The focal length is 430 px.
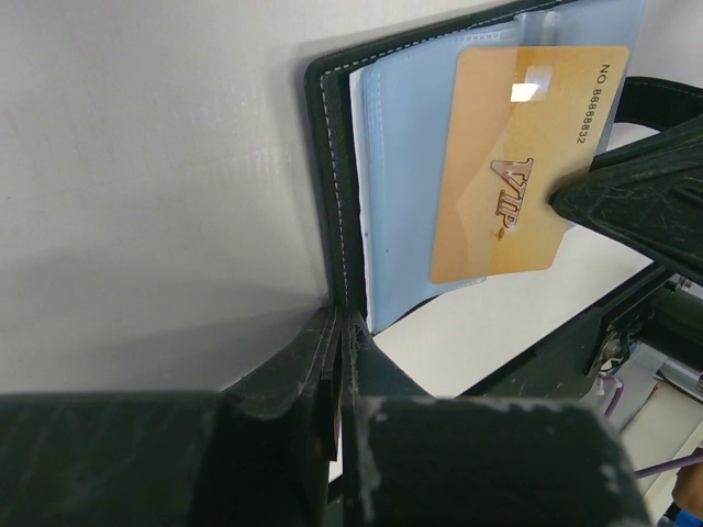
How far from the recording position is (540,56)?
12.7 cm

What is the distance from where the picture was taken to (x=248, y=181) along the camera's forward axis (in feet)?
0.353

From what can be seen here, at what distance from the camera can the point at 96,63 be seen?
0.078 m

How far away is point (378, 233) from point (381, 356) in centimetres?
4.6

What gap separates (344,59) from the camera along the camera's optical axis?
0.102 meters

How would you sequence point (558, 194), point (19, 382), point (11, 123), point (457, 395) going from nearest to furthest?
point (11, 123)
point (19, 382)
point (558, 194)
point (457, 395)

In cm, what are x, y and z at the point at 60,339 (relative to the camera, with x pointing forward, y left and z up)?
(9.7, 6.8, -1.7)

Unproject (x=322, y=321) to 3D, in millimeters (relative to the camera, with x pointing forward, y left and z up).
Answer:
(125, 10, -15)

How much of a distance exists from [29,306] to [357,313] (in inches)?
3.22

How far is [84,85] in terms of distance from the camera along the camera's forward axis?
7.9 centimetres

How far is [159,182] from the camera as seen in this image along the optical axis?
9.5cm

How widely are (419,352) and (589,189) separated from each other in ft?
0.322

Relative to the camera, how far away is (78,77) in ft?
0.255

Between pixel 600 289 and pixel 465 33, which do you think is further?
pixel 600 289

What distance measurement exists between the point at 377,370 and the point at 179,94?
0.231 ft

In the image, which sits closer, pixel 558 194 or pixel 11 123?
pixel 11 123

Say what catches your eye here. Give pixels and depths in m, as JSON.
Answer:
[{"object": "card holder", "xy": [335, 165], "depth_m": 0.113}]

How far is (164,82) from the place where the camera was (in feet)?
0.283
